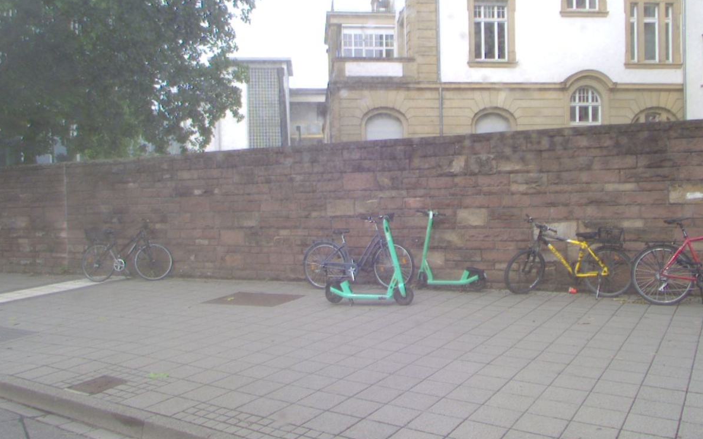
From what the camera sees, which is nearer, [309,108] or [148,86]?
[148,86]

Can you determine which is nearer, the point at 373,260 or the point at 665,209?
the point at 665,209

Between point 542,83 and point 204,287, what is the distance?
746 inches

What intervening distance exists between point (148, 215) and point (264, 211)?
2.66 meters

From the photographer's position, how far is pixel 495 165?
8.51m

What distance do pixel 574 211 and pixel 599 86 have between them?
18694 millimetres

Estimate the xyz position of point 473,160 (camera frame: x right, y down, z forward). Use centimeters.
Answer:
(183, -85, 863)

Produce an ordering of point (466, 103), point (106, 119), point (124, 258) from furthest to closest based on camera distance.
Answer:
point (466, 103) → point (106, 119) → point (124, 258)

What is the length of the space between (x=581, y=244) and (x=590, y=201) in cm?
64

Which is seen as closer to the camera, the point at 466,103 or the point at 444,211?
the point at 444,211

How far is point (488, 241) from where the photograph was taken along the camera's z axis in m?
8.57

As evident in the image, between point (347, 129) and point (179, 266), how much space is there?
1373 centimetres

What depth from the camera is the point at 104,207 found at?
11929 millimetres

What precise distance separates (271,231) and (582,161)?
522 cm

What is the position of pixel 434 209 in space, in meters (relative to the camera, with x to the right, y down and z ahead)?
(1.28, -0.15, 8.93)

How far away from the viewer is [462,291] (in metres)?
8.48

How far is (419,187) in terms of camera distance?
29.5 feet

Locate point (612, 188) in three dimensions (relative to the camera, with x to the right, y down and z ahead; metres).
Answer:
(3.57, -0.40, 7.86)

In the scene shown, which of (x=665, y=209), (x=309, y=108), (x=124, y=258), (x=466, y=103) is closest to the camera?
(x=665, y=209)

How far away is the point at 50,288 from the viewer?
1049 cm

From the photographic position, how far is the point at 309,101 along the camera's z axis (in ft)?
175

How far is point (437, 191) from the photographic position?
351 inches

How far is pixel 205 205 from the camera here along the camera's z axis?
1082 cm
